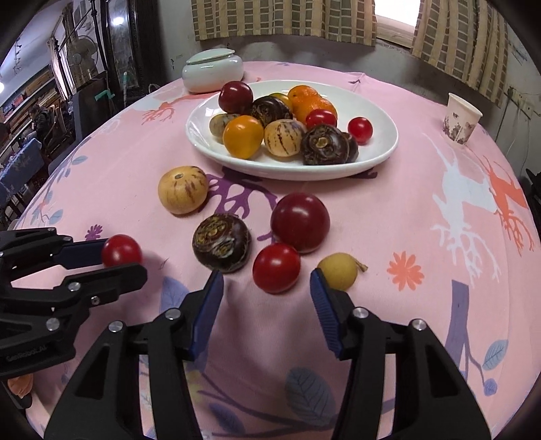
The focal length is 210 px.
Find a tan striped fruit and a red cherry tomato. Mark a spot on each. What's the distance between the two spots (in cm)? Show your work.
Tan striped fruit: at (282, 138), depth ~ 17.2 cm
Red cherry tomato: at (277, 266), depth ~ 11.8 cm
Offset across the image ~ 9.9 cm
Depth offset = 17.2 - 11.8 = 5.4 cm
Straight-line distance = sqrt(offset across the image**2 + depth offset**2) = sqrt(9.9**2 + 5.4**2) = 11.3 cm
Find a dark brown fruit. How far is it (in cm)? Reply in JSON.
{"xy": [220, 242], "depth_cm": 13.0}
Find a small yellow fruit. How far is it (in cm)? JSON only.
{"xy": [338, 268], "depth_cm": 11.8}
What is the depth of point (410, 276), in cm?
12.7
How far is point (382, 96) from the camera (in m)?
0.317
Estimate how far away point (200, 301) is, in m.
0.087
